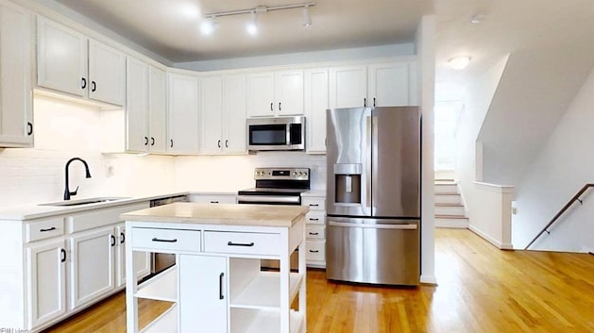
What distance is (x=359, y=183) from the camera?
3.26 m

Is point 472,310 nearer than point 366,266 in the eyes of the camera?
Yes

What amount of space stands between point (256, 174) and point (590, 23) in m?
4.11

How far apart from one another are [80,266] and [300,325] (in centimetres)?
175

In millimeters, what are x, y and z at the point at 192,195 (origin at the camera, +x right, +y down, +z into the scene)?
(-1291, 360, 3950)

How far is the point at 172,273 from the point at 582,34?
4.92 metres

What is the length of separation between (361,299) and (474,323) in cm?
90

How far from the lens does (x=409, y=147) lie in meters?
3.13

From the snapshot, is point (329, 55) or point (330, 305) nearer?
point (330, 305)

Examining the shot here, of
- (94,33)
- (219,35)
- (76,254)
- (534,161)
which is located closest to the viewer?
(76,254)

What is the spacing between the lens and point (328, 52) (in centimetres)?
423

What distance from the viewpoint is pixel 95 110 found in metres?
3.29

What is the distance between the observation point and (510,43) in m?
3.90

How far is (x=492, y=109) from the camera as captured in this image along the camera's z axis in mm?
5056

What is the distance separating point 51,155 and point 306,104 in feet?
8.64

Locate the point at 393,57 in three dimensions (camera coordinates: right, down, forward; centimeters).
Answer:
(114, -130, 382)

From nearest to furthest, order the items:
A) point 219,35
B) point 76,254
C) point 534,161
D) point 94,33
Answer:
point 76,254 → point 94,33 → point 219,35 → point 534,161

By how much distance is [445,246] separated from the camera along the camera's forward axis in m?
4.70

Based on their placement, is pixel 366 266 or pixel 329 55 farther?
pixel 329 55

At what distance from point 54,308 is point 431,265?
326 centimetres

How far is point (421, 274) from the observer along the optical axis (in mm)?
3295

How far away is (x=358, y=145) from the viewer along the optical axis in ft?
10.6

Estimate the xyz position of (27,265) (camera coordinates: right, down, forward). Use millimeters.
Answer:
(-1772, 653, 2108)
